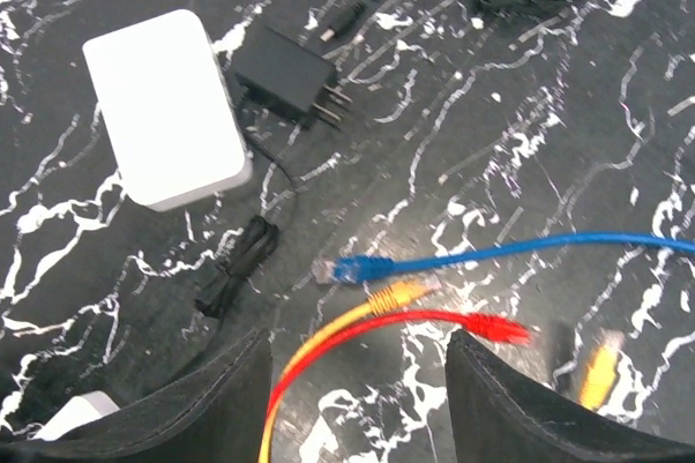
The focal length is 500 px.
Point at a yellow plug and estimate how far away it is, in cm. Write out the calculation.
Location: (402, 292)
Opposite edges: (369, 310), (434, 277)
Size in the image = sqrt((434 - 369)^2 + (310 - 277)^2) = 73 px
Real size ≈ 4.2 cm
Distance = focal length * real size / size in the image = 500 * 4.2 / 73 = 28.8 cm
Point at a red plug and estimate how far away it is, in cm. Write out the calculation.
Location: (491, 327)
Opposite edges: (465, 318), (529, 339)
Size in the image = sqrt((529 - 465)^2 + (339 - 318)^2) = 67 px
Real size ≈ 3.8 cm
Distance = focal length * real size / size in the image = 500 * 3.8 / 67 = 28.4 cm
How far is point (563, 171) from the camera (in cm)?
30.2
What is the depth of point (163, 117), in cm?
28.3
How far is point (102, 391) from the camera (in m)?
0.30
